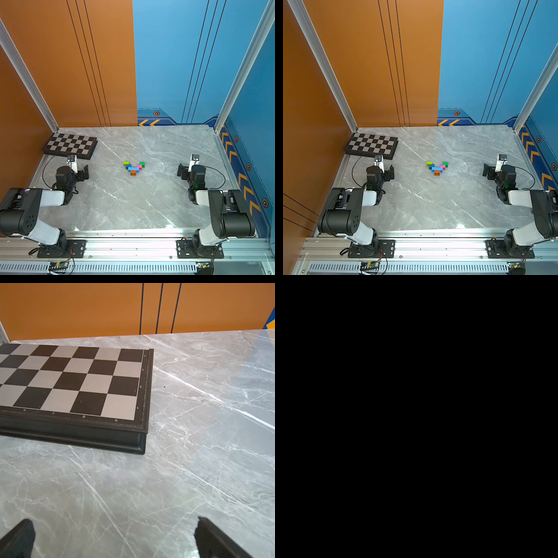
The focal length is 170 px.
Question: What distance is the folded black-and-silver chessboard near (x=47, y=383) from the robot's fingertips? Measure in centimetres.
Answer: 18.9 centimetres

